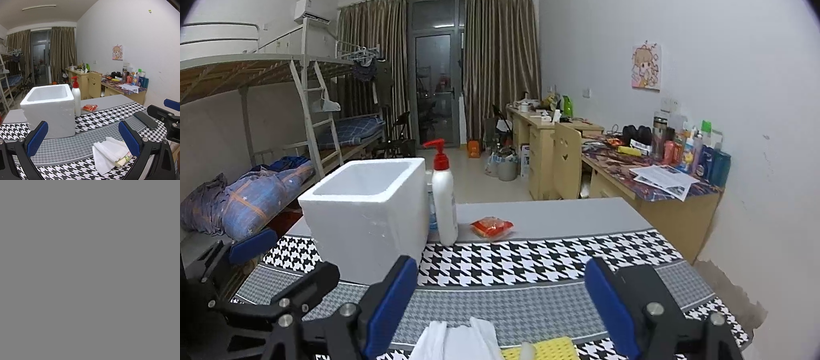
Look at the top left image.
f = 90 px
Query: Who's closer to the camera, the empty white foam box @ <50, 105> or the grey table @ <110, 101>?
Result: I'd say the empty white foam box.
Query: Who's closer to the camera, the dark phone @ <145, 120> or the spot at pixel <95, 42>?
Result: I'd say the dark phone @ <145, 120>.
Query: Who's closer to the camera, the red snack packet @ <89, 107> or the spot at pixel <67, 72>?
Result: I'd say the red snack packet @ <89, 107>.
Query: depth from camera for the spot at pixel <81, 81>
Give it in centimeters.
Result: Estimated at 195.3 cm.
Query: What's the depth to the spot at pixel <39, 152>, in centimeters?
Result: Looks like 19.0 cm.
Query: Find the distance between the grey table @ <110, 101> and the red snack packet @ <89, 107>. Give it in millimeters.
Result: Just about 208 mm.
